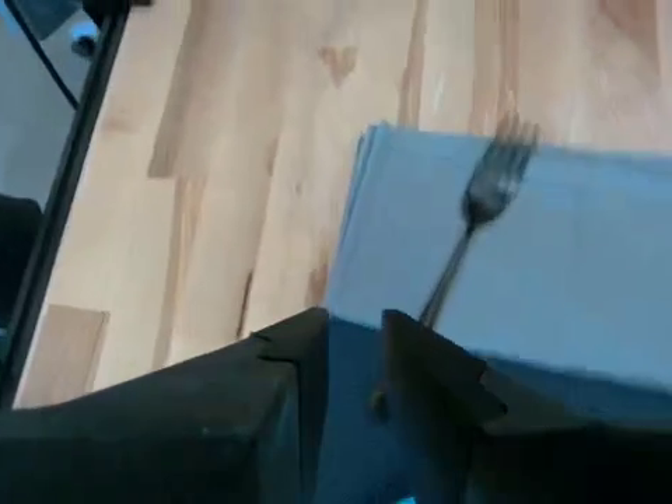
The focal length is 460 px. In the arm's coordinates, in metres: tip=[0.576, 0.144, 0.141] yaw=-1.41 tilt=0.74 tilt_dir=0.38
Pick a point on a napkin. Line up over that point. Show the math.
Napkin: at (627, 266)
Spot straight below the gripper: (386, 383)
Gap right in the image: about 0.123 m
Gap up in the image: about 0.054 m
Image right, in the arm's axes = (cos(yaw), sin(yaw)) = (cos(-1.41), sin(-1.41)) = (0.160, -0.987)
Image up, in the arm's axes = (-sin(yaw), cos(yaw)) = (0.987, 0.160)
Move = gap right * image right + gap up * image up = 0.123 * (0.160, -0.987) + 0.054 * (0.987, 0.160) = (0.073, -0.113) m
New position = tip + move = (0.576, 0.144) + (0.073, -0.113) = (0.649, 0.031) m
Length of the move = sqrt(0.073^2 + (-0.113)^2) = 0.135 m
Lined up before the move (within 0.02 m)? 0.135 >= 0.02, so no
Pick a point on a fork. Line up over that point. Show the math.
Fork: at (473, 230)
Spot straight below the gripper: (386, 383)
Gap right in the image: about 0.051 m
Gap up in the image: about 0.080 m
Image right, in the arm's axes = (cos(yaw), sin(yaw)) = (cos(-1.41), sin(-1.41)) = (0.160, -0.987)
Image up, in the arm's axes = (-sin(yaw), cos(yaw)) = (0.987, 0.160)
Move = gap right * image right + gap up * image up = 0.051 * (0.160, -0.987) + 0.080 * (0.987, 0.160) = (0.087, -0.038) m
New position = tip + move = (0.576, 0.144) + (0.087, -0.038) = (0.663, 0.106) m
Length of the move = sqrt(0.087^2 + (-0.038)^2) = 0.095 m
Lined up before the move (within 0.02 m)? 0.095 >= 0.02, so no
